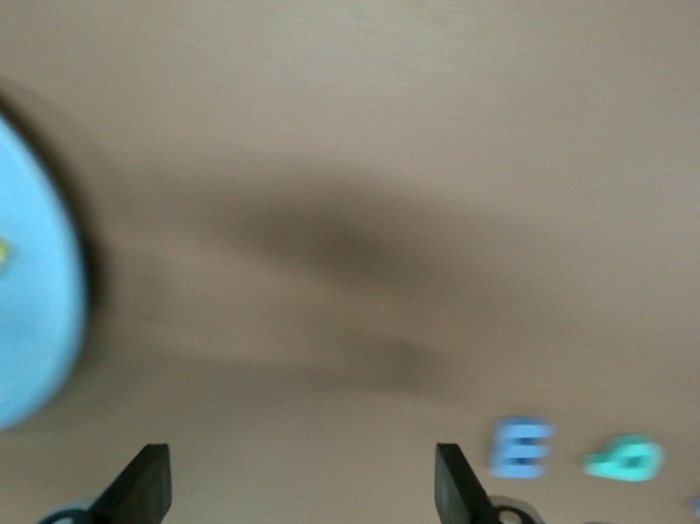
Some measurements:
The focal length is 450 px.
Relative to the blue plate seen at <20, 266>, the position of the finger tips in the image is lower.
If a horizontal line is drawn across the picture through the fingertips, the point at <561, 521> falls below it.
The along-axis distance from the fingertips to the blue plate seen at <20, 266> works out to 0.06m.
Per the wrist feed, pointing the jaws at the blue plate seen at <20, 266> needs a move up.
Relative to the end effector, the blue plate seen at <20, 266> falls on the left.
